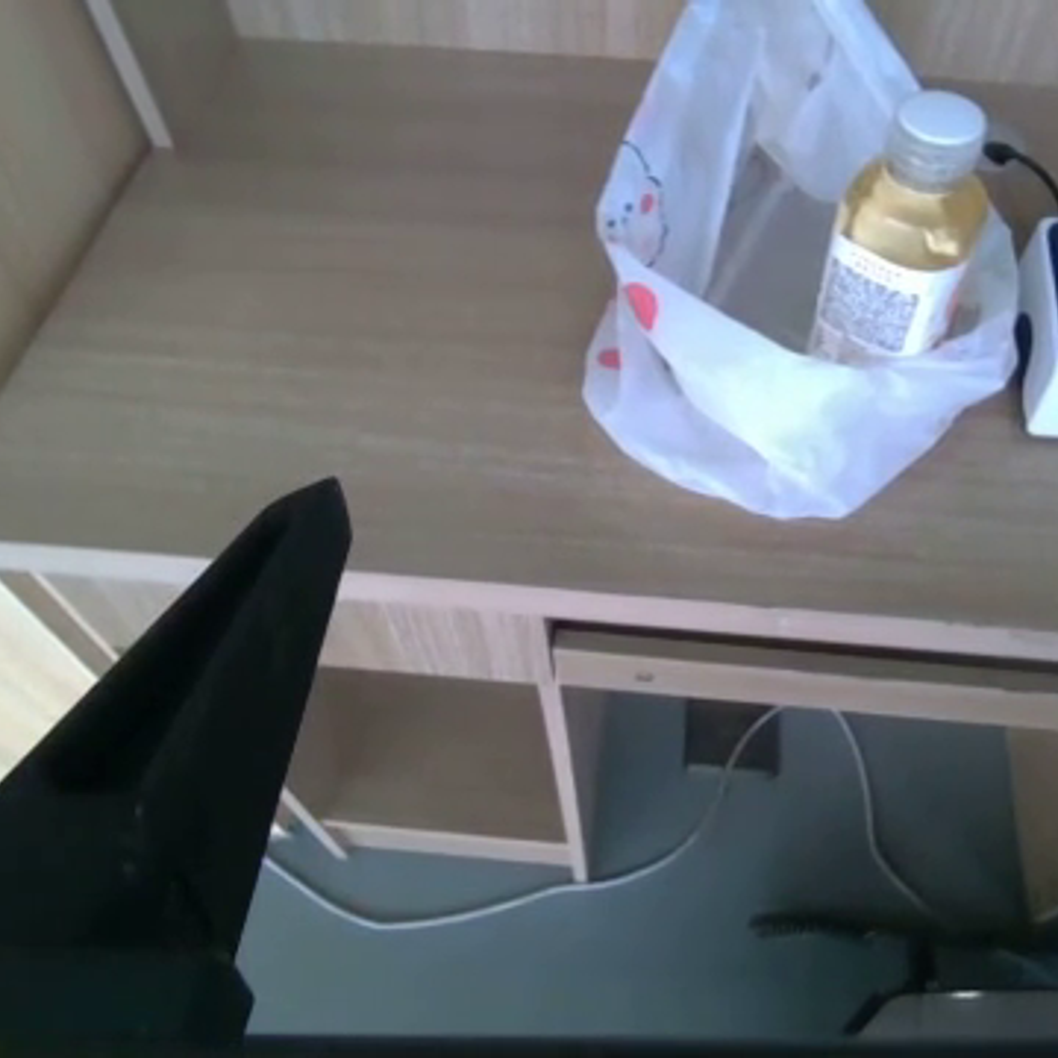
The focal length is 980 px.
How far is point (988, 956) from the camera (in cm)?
102.8
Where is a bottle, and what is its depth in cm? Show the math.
Position in the image: (912, 210)
Opposite edges: (839, 209), (967, 252)
Span in pixels = sqrt((967 - 839)^2 + (252 - 209)^2) = 135 px
Actual span: about 5.9 cm
Distance from the camera = focal length * actual span / span in pixels = 980 * 5.9 / 135 = 42.8 cm
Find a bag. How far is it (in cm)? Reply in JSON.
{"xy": [783, 430], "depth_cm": 45.3}
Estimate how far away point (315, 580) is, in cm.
12.0
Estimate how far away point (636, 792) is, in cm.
112.6
